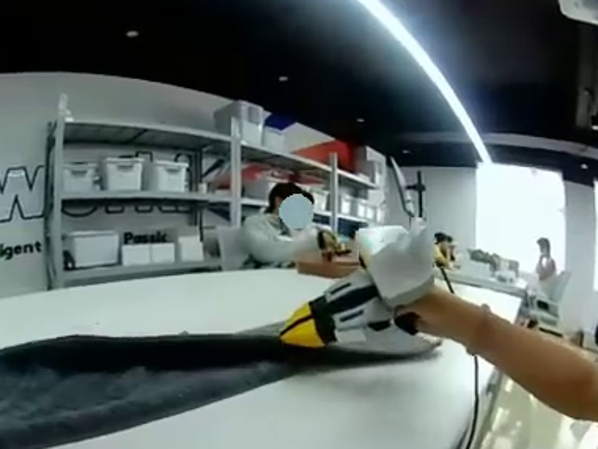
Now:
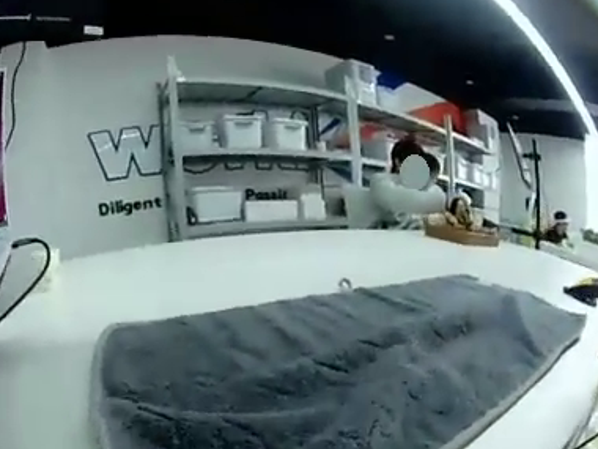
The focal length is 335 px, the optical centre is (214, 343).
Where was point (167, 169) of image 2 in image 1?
[48, 212]
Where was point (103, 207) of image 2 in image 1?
out of view
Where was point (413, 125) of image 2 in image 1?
[297, 164]
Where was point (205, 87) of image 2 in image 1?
[92, 128]
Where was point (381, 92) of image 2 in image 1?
[268, 132]
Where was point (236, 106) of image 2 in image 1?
[122, 147]
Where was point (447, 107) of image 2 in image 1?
[335, 146]
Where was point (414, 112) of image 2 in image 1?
[300, 151]
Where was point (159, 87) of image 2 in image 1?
[49, 126]
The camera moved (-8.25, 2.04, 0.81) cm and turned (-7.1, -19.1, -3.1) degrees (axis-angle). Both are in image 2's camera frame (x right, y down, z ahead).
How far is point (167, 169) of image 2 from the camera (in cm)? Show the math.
Match in image 1: (48, 212)
Lens distortion: too large to triangulate
Estimated depth ≈ 246.4 cm
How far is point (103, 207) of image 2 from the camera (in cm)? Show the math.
Match in image 1: out of view, so can't triangulate
Estimated depth ≈ 243.1 cm
